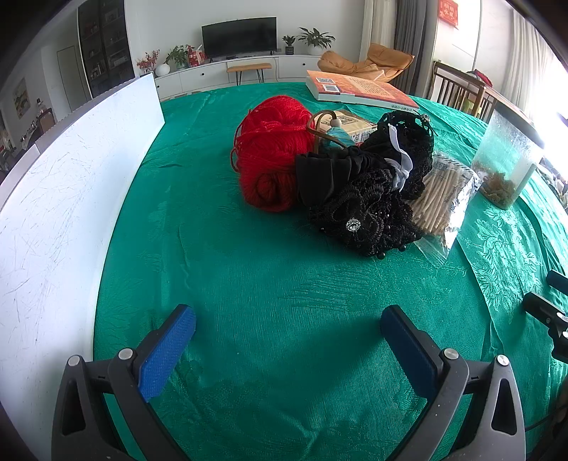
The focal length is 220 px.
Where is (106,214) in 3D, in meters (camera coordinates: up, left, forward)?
(0.026, 0.157, 0.142)

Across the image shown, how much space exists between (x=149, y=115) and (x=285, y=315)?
31.9cm

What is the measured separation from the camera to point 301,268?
0.131 metres

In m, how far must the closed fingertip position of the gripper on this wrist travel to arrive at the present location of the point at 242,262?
0.036

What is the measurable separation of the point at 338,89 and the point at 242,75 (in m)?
2.402

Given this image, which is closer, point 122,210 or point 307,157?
point 307,157

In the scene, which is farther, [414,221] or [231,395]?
[414,221]

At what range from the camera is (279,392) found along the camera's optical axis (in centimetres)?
8.9

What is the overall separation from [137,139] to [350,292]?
281 millimetres

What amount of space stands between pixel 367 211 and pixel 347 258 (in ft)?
0.111

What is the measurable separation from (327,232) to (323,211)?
2.1 cm

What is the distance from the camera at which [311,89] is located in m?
0.348

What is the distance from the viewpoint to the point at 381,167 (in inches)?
4.56

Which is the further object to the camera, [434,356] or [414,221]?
[414,221]

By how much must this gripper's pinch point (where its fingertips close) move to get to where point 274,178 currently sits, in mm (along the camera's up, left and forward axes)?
(75, 8, 1)

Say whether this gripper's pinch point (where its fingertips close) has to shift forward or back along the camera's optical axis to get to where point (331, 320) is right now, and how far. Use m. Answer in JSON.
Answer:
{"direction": "back", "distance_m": 0.019}

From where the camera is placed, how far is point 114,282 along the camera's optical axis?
0.399 ft

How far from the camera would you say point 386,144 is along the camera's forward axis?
12.3 centimetres

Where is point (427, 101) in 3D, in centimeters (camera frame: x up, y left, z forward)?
(40.3, -39.8, 42.6)

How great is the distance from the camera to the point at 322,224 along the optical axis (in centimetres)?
12.7

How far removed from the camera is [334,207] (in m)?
0.116

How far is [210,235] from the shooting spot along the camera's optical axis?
0.479 ft

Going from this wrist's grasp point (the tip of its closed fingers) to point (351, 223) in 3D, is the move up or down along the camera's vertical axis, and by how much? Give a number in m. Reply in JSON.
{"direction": "up", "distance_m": 0.046}

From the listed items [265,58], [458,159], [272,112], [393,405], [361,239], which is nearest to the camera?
[393,405]

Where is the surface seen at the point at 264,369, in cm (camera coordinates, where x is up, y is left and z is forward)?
(-6.3, 1.1, 9.6)

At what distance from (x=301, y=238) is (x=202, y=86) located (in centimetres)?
279.7

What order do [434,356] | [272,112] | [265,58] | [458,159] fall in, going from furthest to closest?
[265,58] > [458,159] > [272,112] > [434,356]
